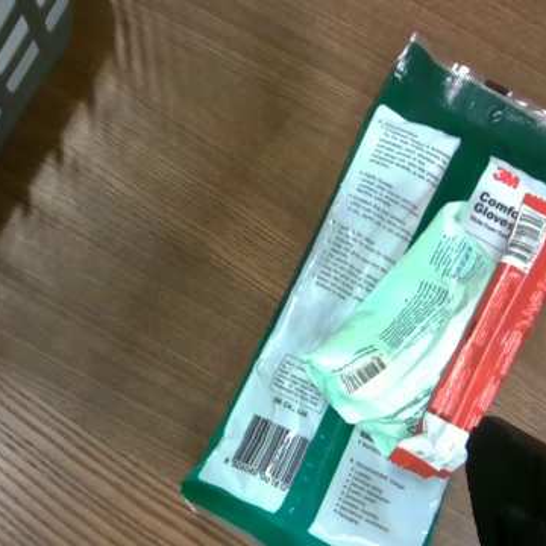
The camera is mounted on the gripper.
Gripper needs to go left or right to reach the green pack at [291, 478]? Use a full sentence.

To center on the green pack at [291, 478], the arm must translate right.

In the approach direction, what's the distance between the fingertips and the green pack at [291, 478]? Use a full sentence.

The remaining forward travel before the fingers are even with the green pack at [291, 478] is 12.2 cm.

